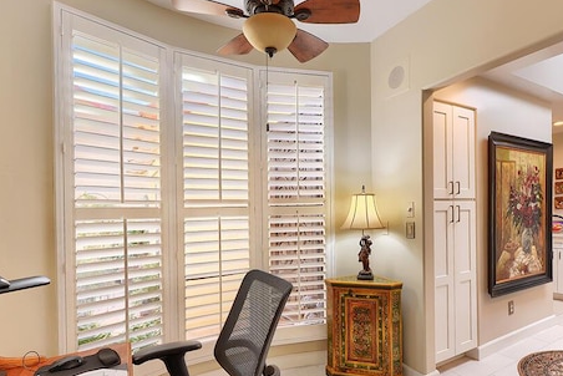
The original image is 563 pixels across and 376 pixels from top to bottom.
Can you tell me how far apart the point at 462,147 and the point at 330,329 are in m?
1.94

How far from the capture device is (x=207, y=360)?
263 cm

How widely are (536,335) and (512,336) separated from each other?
447 millimetres

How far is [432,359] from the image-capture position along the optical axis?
7.83ft

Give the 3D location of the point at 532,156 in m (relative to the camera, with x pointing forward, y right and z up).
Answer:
(3.24, 2.61, 0.33)

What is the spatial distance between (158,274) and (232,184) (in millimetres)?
846

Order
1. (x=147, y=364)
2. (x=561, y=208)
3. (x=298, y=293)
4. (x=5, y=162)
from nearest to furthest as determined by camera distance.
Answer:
(x=5, y=162) → (x=147, y=364) → (x=298, y=293) → (x=561, y=208)

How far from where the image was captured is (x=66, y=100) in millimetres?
2134

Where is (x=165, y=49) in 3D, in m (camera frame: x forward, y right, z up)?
(2.58, -0.81, 0.97)

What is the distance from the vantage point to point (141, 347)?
2322mm

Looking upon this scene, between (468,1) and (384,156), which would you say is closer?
(468,1)

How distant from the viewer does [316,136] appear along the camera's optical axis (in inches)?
114

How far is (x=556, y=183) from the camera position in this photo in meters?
5.22

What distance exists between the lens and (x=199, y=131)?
2.62 meters

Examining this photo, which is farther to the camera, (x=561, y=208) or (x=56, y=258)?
(x=561, y=208)

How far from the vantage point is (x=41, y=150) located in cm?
207

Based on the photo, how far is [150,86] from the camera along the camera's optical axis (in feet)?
8.10

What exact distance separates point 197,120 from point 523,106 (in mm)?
3178

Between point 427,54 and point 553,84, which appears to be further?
point 553,84

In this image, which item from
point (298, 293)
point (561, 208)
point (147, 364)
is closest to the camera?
point (147, 364)

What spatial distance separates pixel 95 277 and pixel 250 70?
1.88m

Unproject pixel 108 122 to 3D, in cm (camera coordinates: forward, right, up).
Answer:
(225, -105, 39)

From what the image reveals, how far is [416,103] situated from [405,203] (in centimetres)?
77
